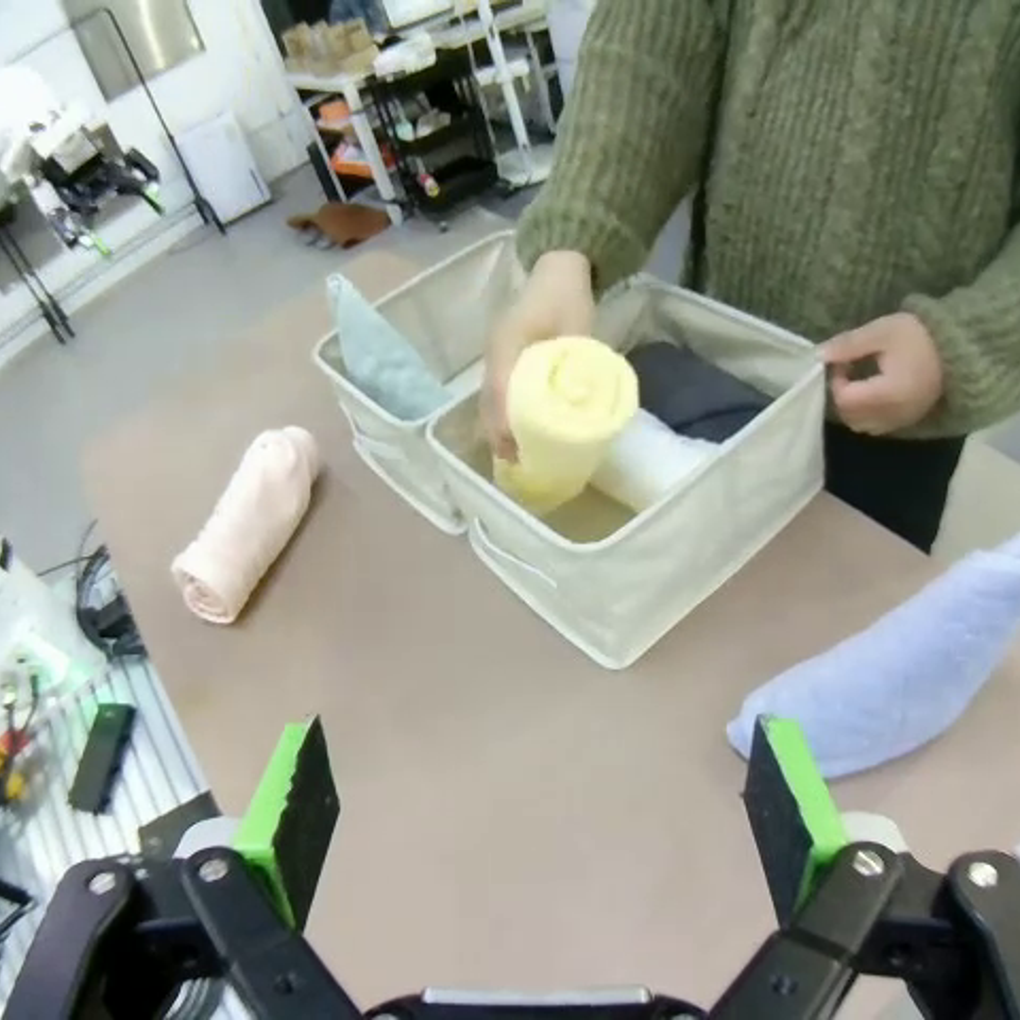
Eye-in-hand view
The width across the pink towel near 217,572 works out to 8 cm.
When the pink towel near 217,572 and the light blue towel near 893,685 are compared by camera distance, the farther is the pink towel.
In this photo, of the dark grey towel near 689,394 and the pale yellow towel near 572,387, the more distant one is the dark grey towel.
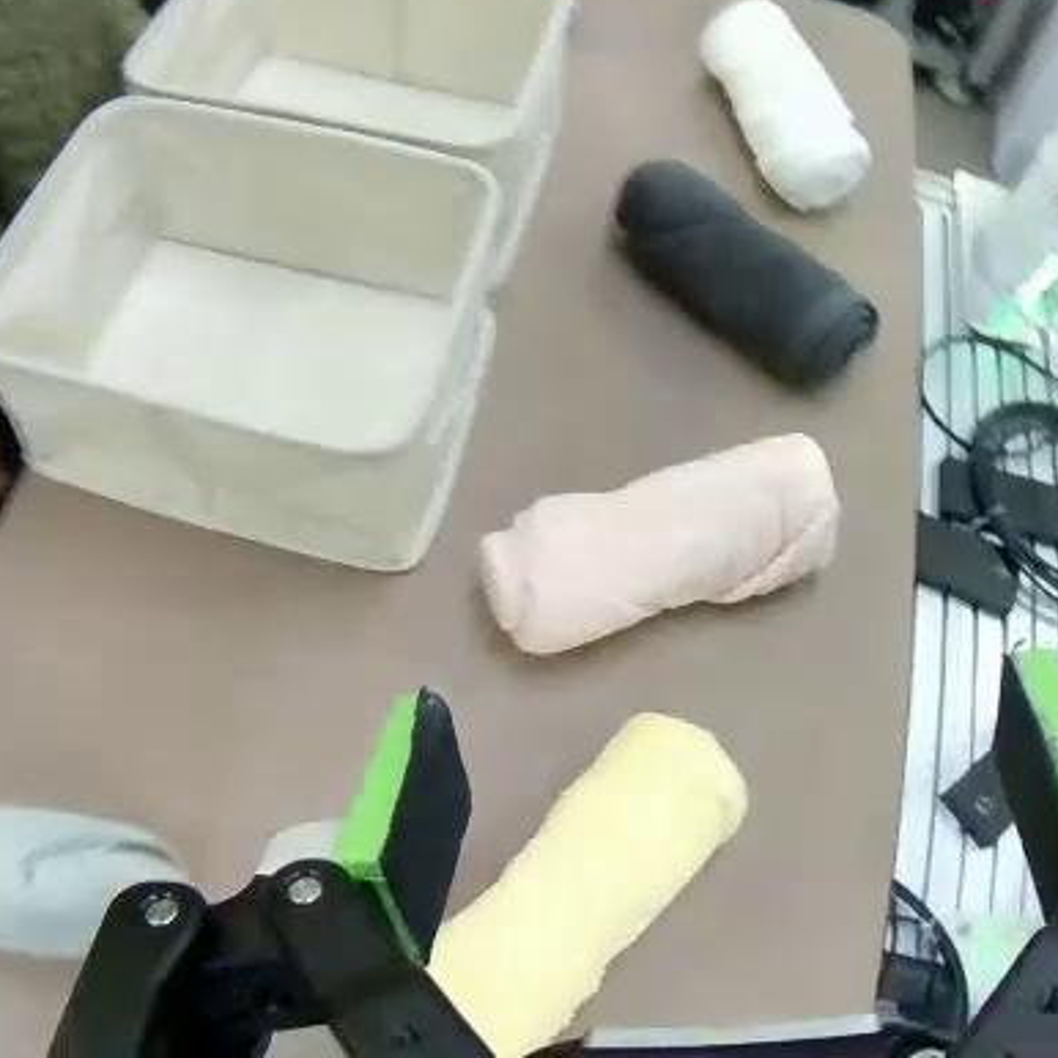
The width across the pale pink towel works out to 8 cm.
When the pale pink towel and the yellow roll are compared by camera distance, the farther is the pale pink towel.
